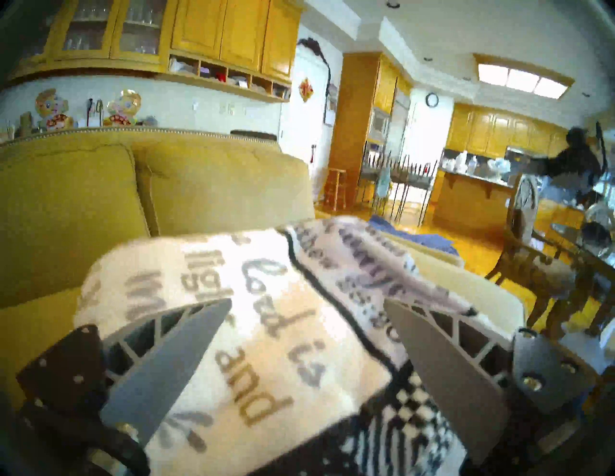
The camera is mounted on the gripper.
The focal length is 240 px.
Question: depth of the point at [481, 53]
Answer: approx. 101.2 inches

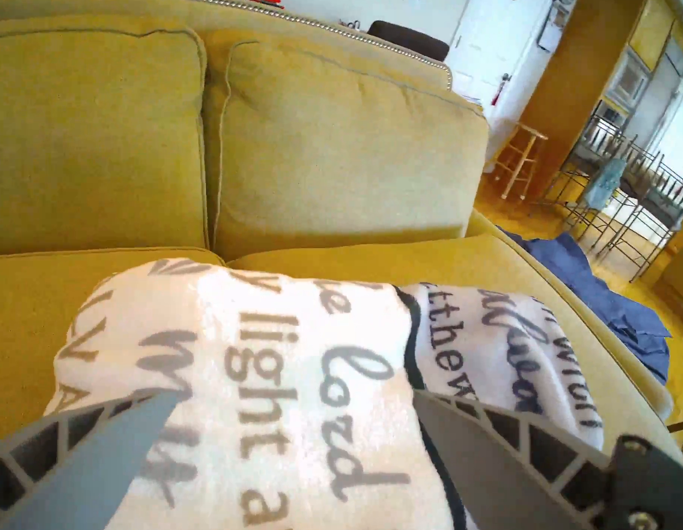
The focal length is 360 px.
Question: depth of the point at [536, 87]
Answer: approx. 129.0 inches

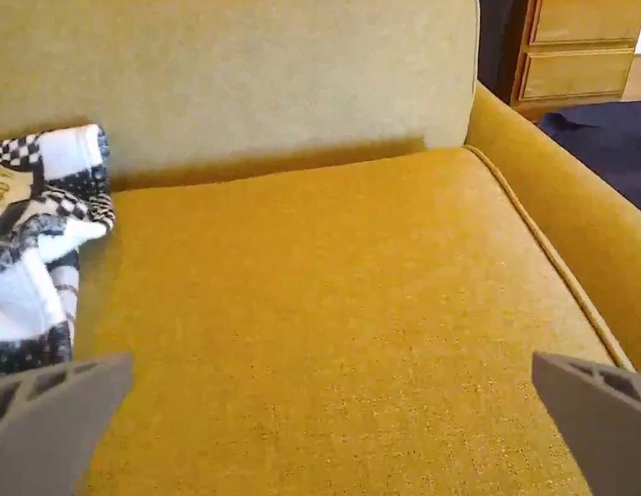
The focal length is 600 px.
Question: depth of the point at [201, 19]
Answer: approx. 23.2 inches

